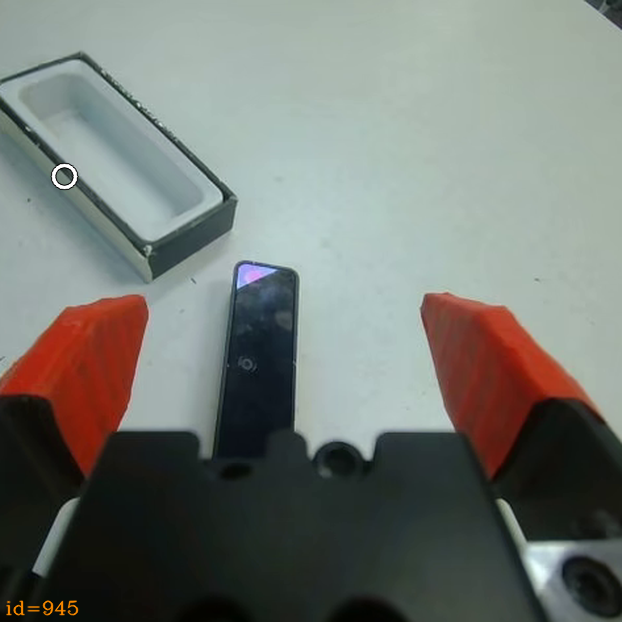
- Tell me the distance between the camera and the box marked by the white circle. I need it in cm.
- 15.2 cm
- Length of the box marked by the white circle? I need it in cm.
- 10.5 cm
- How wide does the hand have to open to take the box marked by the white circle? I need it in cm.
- 5.1 cm
